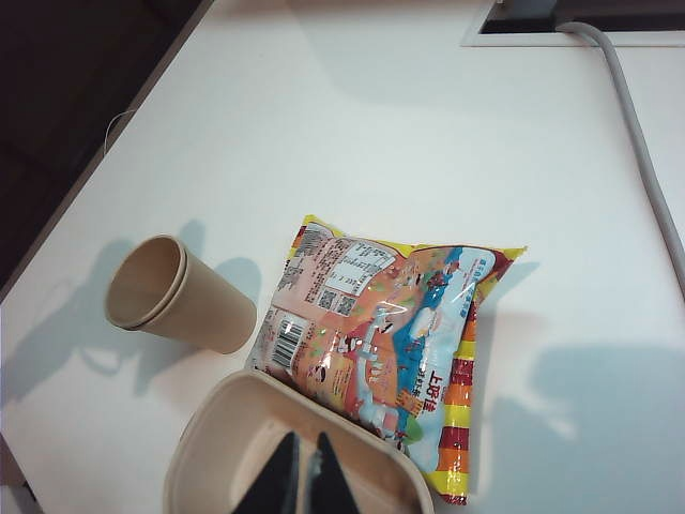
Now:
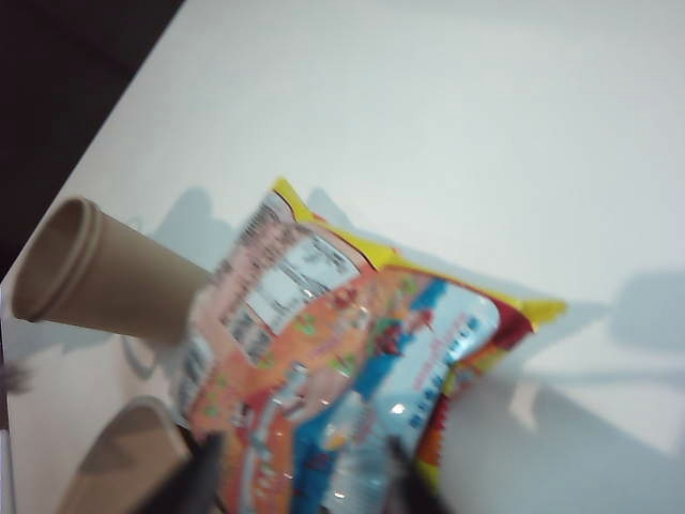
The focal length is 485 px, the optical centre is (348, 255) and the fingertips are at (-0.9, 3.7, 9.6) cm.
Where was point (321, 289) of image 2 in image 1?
[377, 268]
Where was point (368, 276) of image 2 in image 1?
[401, 261]
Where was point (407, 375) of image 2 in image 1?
[454, 292]
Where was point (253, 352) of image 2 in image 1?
[342, 310]
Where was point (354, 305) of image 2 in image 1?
[402, 274]
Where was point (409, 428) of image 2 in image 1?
[460, 317]
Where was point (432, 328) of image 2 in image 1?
[460, 268]
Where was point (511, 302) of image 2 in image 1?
[498, 250]
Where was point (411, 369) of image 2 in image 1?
[455, 289]
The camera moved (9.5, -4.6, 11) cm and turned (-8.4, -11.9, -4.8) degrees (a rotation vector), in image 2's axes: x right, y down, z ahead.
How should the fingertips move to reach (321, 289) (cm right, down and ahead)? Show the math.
In image 1: (377, 268)
Lens distortion: small
Corrected for the turn = (377, 268) rotated by (8.4, 11.9, 4.8) degrees = (483, 202)
Disparity in x = 483 - 321 = 162 px
Pixels from centre = 483 - 348 = 135 px
Depth = (focal length · move right - pixels from centre · move ahead) / disparity = (485 · 9.5 - 135 · 11) / 162 = (4607.5 - 1485) / 162 = 3122.5 / 162 = 19.3 cm
Right of the camera = (x - centre x) · depth / focal length = (321 - 348) · 19.3 / 485 = -1.1 cm
Down from the camera = (y - centre y) · depth / focal length = (289 - 255) · 19.3 / 485 = 1.4 cm
Offset = (right, down, depth) - fingertips = (-1.1, 1.4, 19.3) - (-0.9, 3.7, 9.6) = (-0.2, -2.3, 9.7) cm
Between the fingers? no
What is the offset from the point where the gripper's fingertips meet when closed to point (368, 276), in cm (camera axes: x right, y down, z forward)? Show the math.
In image 1: (401, 261)
Lens distortion: small
Corrected for the turn = (401, 261) rotated by (8.4, 11.9, 4.8) degrees = (510, 197)
Disparity in x = 510 - 368 = 142 px
Pixels from centre = 510 - 348 = 162 px
Depth = (focal length · move right - pixels from centre · move ahead) / disparity = (485 · 9.5 - 162 · 11) / 142 = (4607.5 - 1782) / 142 = 2825.5 / 142 = 19.9 cm
Right of the camera = (x - centre x) · depth / focal length = (368 - 348) · 19.9 / 485 = 0.8 cm
Down from the camera = (y - centre y) · depth / focal length = (276 - 255) · 19.9 / 485 = 0.9 cm
Offset = (right, down, depth) - fingertips = (0.8, 0.9, 19.9) - (-0.9, 3.7, 9.6) = (1.7, -2.8, 10.3) cm
Between the fingers? no
